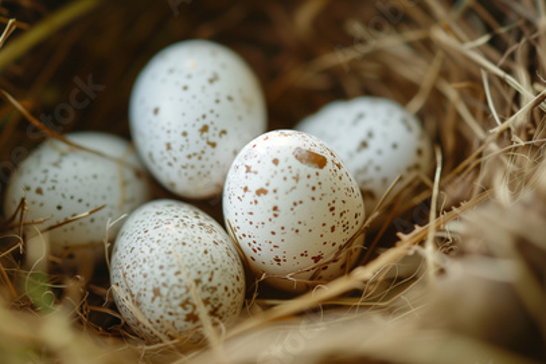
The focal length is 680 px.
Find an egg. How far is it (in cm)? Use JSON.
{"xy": [195, 116], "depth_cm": 8.5}
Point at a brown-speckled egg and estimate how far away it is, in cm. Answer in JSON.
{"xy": [292, 207], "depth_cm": 7.5}
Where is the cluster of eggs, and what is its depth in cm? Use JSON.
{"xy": [206, 161], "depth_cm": 8.5}
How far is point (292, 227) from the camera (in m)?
0.075
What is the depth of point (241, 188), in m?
0.077
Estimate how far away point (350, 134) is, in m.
0.090
